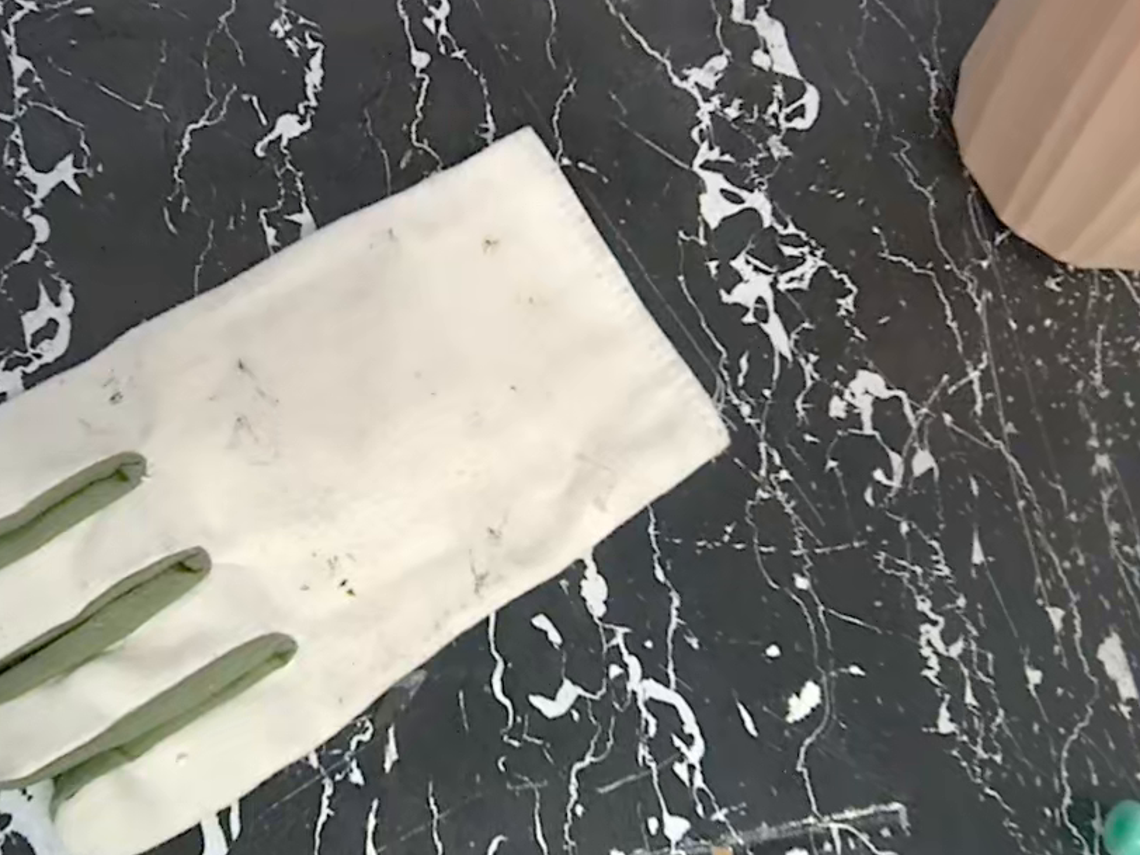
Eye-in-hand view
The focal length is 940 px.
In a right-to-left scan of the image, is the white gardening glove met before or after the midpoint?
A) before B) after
B)
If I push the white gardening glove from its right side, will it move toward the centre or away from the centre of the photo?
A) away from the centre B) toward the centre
A)
